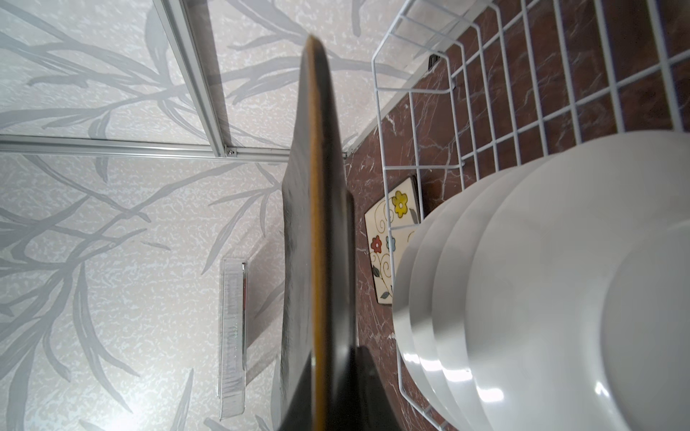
- sensor-to-flower-and-swirl plate located at (381, 257) distance (mm): 544
- the surface at (607, 227) distance from lens (mm): 111
- camera-to-surface at (143, 392) distance (mm): 625
